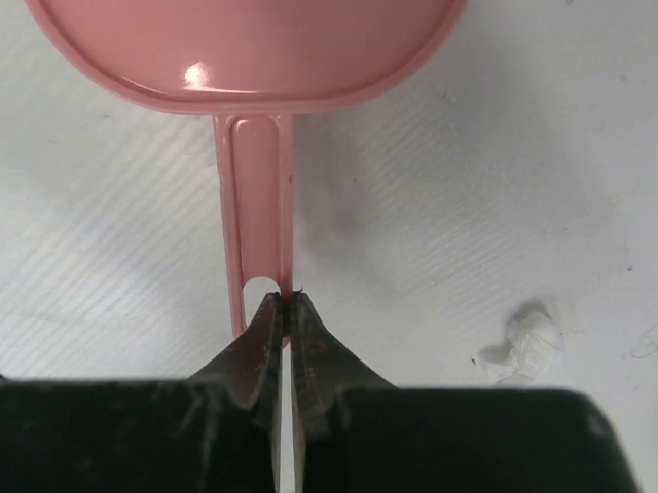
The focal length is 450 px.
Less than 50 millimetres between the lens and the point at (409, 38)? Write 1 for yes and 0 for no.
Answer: 0
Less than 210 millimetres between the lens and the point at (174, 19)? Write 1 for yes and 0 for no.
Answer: 1
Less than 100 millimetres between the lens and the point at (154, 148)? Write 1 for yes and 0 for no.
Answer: 0
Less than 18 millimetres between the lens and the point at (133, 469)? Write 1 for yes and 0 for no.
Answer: 0
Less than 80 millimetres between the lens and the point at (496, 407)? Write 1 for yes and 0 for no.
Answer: 1
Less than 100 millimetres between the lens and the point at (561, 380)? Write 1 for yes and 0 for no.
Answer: 0
